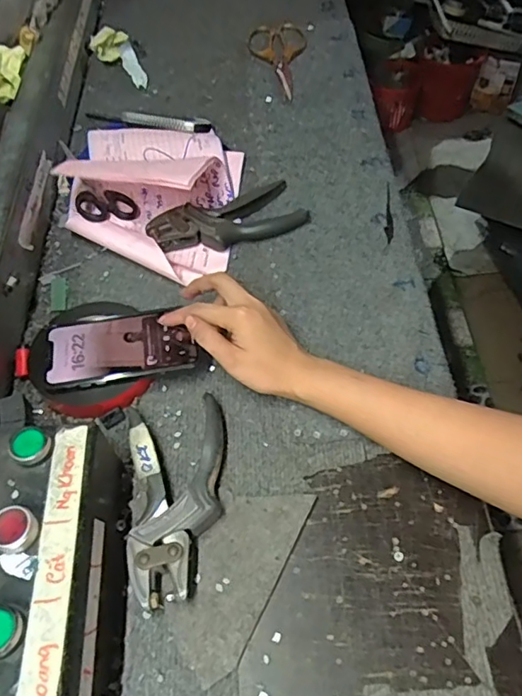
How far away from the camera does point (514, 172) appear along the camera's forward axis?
4.476 ft

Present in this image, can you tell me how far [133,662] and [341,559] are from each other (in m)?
0.170

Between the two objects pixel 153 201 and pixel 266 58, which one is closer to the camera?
pixel 153 201

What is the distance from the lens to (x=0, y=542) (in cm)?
35.6

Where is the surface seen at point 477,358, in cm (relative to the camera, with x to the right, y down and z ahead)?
(63.2, 3.2, 162.6)

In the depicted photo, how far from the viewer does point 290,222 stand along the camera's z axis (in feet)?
2.042

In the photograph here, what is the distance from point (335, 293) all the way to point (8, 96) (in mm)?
480

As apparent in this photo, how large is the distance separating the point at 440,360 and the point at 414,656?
25.3cm

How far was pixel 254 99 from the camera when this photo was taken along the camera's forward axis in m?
0.752

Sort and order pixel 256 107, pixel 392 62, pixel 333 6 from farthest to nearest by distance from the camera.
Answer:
pixel 392 62 → pixel 333 6 → pixel 256 107

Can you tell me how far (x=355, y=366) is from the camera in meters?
0.529

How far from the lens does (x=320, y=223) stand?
2.082ft

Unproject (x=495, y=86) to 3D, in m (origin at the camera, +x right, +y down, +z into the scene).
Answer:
(0.844, -0.941, 2.000)

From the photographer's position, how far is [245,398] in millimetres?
515

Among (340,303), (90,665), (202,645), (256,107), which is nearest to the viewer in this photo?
(90,665)

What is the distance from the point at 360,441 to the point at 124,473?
20.6 centimetres

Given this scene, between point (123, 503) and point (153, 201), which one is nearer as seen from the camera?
point (123, 503)

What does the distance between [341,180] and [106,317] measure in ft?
1.076

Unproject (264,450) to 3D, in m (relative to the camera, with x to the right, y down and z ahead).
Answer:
(0.003, 0.089, 0.486)

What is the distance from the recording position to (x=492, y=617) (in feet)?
1.324

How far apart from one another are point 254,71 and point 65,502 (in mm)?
641

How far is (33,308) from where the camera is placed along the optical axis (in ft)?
1.917

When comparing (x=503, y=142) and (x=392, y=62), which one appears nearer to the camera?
(x=503, y=142)
